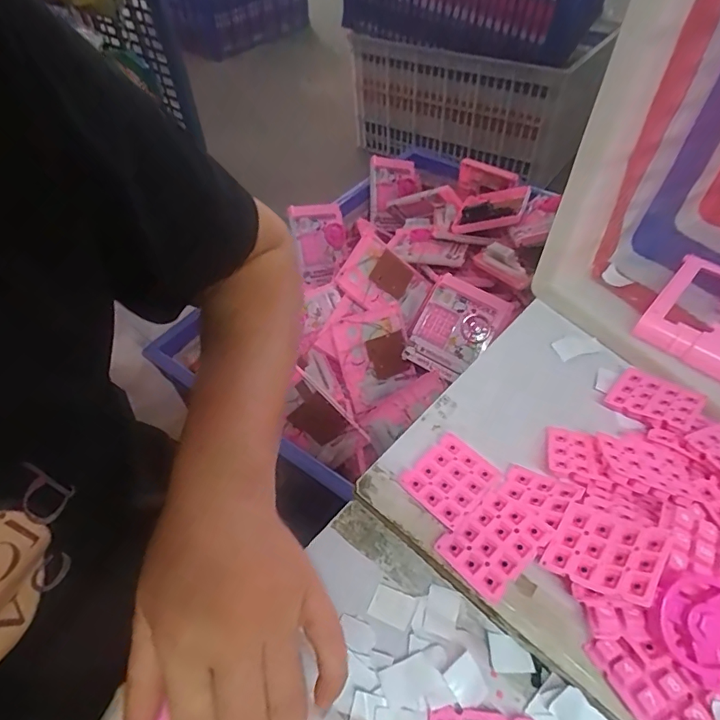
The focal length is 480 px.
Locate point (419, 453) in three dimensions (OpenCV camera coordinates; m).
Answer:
(0.045, 0.070, 0.362)

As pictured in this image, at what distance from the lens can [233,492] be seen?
259 millimetres

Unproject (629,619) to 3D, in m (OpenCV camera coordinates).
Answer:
(0.151, 0.146, 0.269)

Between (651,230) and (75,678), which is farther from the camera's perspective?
(651,230)

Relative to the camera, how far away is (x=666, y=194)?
1.558 feet

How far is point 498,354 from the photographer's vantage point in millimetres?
438

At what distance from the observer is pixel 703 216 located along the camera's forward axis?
0.54m

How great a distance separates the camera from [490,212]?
3.004ft

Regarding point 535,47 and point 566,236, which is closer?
point 566,236

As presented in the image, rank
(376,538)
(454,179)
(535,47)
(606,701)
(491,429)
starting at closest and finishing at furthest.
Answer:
(606,701) → (376,538) → (491,429) → (454,179) → (535,47)

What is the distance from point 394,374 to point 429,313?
0.12m

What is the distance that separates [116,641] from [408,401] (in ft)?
1.77

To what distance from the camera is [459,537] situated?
315mm

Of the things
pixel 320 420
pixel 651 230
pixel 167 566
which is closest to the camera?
pixel 167 566

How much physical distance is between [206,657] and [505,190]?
40.31 inches

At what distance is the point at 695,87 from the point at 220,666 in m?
0.50

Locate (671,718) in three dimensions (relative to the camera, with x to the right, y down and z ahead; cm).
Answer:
(16.0, 18.4, 24.6)

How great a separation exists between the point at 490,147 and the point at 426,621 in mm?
1727

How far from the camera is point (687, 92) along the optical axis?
0.37 meters

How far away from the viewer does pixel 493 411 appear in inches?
15.69

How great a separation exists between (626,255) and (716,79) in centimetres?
15.6

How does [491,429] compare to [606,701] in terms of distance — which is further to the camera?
[491,429]

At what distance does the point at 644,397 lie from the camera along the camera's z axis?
0.38 meters
